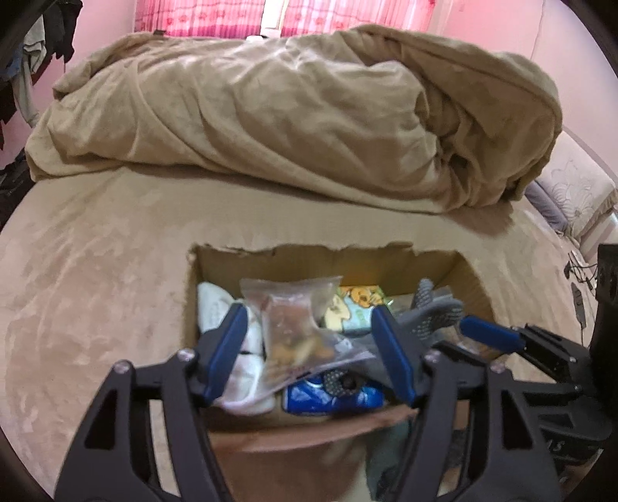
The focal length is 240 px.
At which pixel can you see the cartoon tissue pack, and how far away, in cm? If it isn't there, say 'null'.
x=355, y=305, 18.4 centimetres
Determine the additional camera distance of the surface at x=428, y=119 over the surface at x=157, y=228.
8.2 centimetres
Is the open cardboard box located at x=309, y=251 less than 20 centimetres away from where the picture was taken? Write 1 for yes and 0 for no. If it isn't there, say 'null'.
1
Give the pixel coordinates of a rumpled tan duvet. If it isn't there, say 'null'.
x=290, y=108
